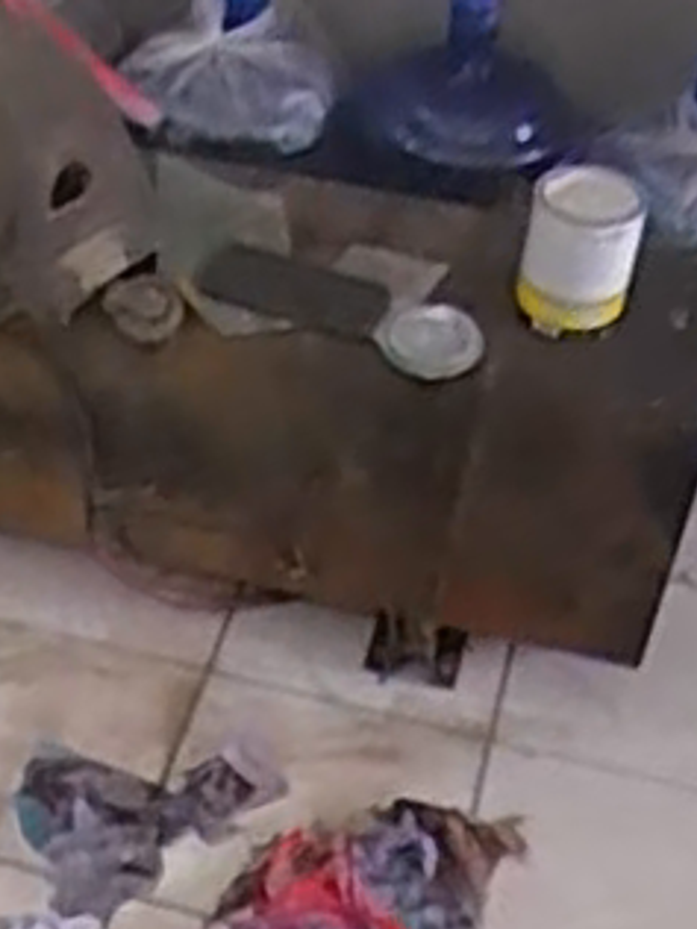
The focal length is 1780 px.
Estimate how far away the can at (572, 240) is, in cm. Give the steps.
Opposite edges: (593, 164), (557, 337)
True size ~ 16.7 cm
Apparent size = sqrt((593 - 557)**2 + (337 - 164)**2) = 177 px
Distance = focal length * true size / apparent size = 1780 * 16.7 / 177 = 167.9 cm
